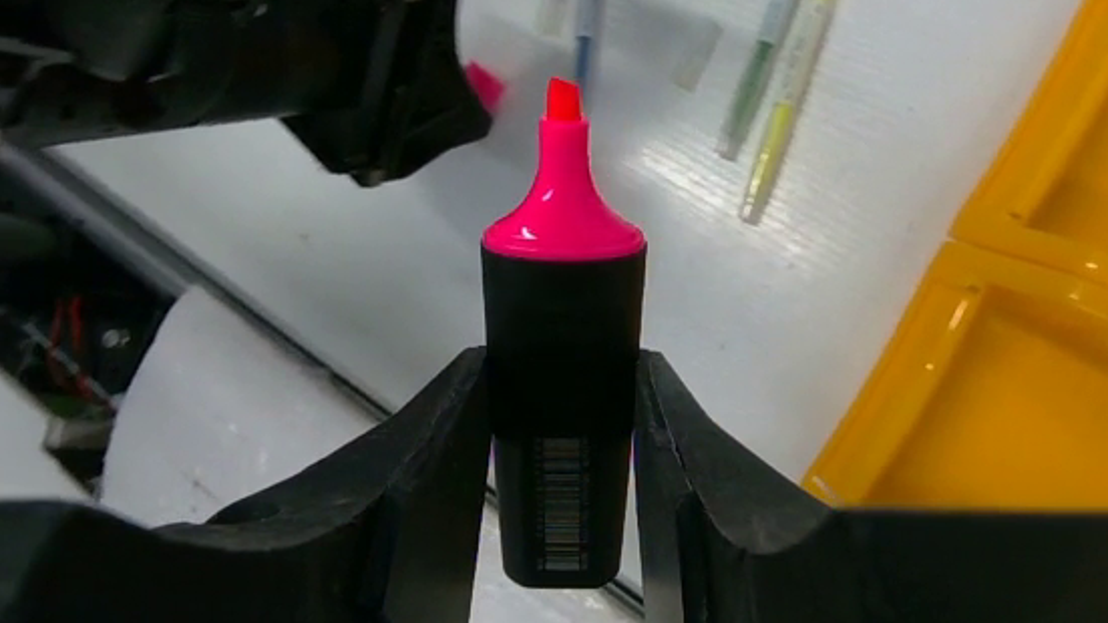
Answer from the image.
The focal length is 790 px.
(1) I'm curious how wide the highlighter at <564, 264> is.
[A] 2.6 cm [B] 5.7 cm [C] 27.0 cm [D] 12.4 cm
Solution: A
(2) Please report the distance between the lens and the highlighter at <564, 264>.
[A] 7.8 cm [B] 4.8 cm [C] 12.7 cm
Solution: C
